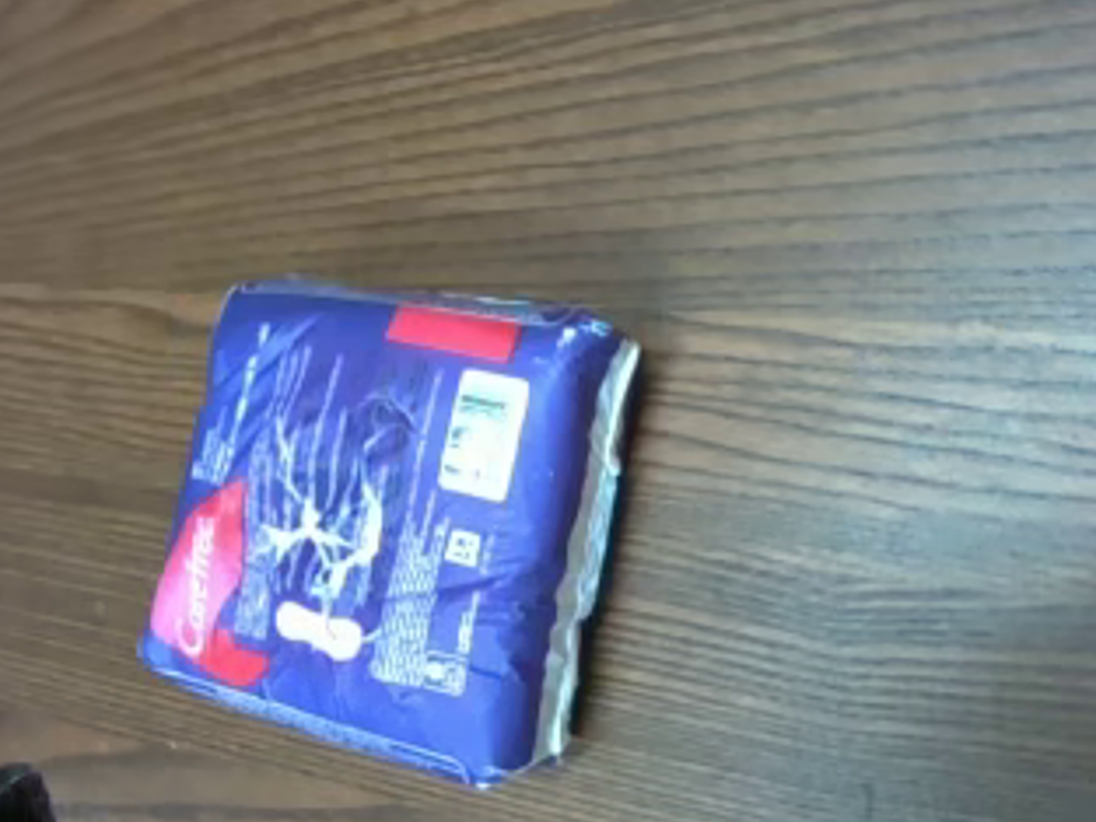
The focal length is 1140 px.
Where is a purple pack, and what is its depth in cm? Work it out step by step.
Pixel: (376, 592)
Endpoints: (342, 742), (435, 297)
Apparent size = √((435 - 342)² + (742 - 297)²) = 455 px
Actual size ≈ 12.4 cm
Depth = focal length × actual size / apparent size = 1140 × 12.4 / 455 = 31.1 cm
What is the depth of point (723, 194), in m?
0.344
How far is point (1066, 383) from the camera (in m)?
0.303
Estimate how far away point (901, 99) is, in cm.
32.6
